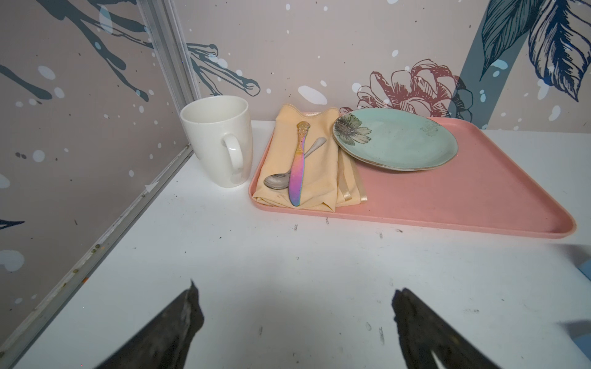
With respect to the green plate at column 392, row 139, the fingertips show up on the left side of the frame.
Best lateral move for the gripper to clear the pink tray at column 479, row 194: left.
